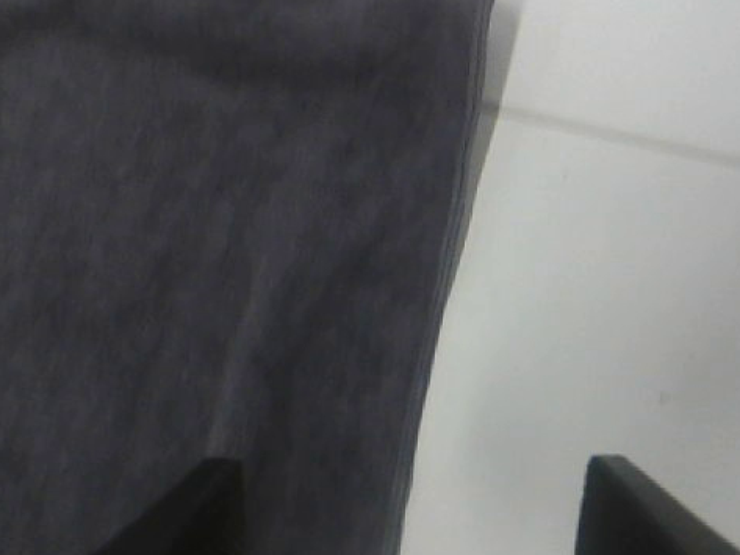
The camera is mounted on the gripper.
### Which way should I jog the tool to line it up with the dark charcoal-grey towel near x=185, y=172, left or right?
left

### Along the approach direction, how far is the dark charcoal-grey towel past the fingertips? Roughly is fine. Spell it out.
one hundred seventy-five millimetres

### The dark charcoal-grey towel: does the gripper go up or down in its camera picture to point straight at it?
up

